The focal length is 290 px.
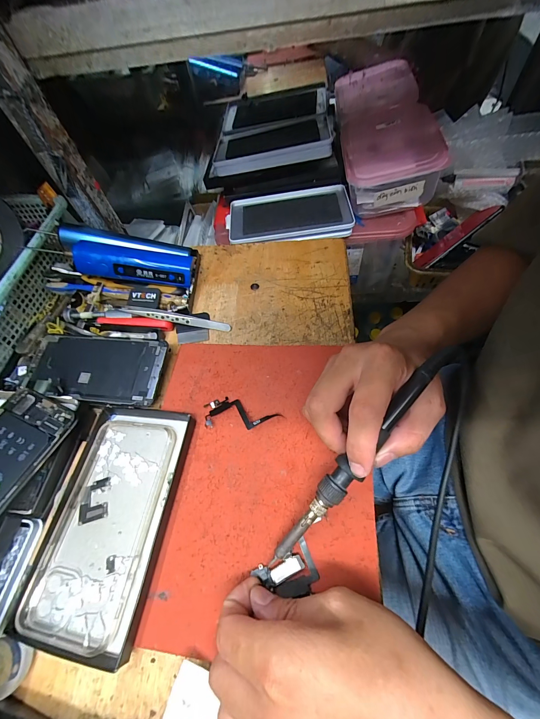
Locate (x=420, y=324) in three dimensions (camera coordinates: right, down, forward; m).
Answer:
(0.141, -0.032, 0.274)

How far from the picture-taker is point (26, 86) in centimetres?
25.4

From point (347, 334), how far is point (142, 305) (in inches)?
9.45

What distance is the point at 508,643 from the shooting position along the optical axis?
0.30 metres

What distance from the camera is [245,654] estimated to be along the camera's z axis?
0.514ft

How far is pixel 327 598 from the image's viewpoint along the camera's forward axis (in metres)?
0.18

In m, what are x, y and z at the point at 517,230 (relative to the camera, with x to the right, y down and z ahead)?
(0.250, -0.130, 0.296)

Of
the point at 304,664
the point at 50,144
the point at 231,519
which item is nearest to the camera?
the point at 304,664

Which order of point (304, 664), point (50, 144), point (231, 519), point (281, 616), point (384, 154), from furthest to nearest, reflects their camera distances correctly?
point (384, 154)
point (50, 144)
point (231, 519)
point (281, 616)
point (304, 664)

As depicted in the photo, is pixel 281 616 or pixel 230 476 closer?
pixel 281 616

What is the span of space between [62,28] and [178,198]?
1.385 ft

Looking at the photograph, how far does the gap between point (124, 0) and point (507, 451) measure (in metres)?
0.50

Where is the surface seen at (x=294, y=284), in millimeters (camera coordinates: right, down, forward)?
(31, -94, 367)

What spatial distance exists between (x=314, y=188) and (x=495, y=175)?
0.31m

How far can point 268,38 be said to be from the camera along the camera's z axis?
23.1 centimetres

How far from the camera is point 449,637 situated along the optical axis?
31.1cm

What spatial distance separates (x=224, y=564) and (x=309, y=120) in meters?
0.58

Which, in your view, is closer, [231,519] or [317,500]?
[317,500]

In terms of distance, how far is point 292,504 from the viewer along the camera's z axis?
24.2 cm

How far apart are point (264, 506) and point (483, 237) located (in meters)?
0.38

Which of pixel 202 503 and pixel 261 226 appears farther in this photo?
pixel 261 226

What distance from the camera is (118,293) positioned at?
1.182 feet

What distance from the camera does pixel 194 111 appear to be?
650 millimetres
